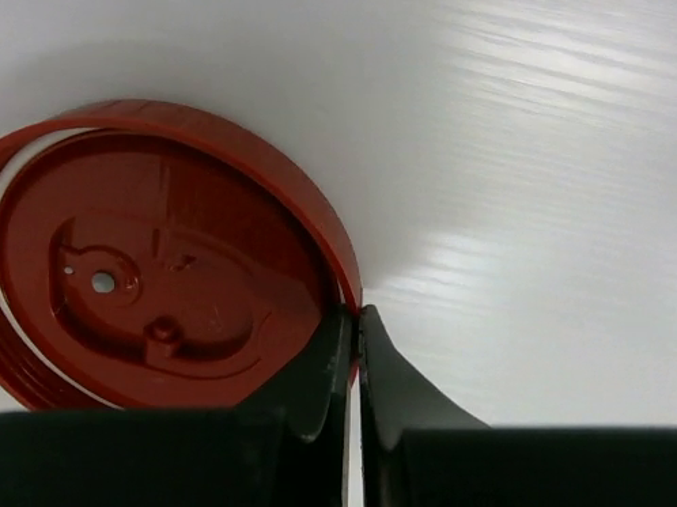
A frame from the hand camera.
For this image, determine the depth of the red lid at (154, 263). Give it in inches. Return JSON.
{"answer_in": 6}
In three-dimensional space, how far apart are point (442, 277) and the red lid at (154, 263), in inches? Return JSON.
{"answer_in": 3}
Would point (371, 37) be more than 3 in from the camera in this shot? Return JSON.
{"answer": true}
Checking: how far is point (491, 416) from my camera right now, in inches? Return JSON.
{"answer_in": 7}
If you stretched a string from point (328, 174) straight to point (649, 336), how long would it be, in inches? Return JSON.
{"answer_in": 4}
Let me know the depth of point (442, 277). Give it in inches. Return JSON.
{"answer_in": 6}
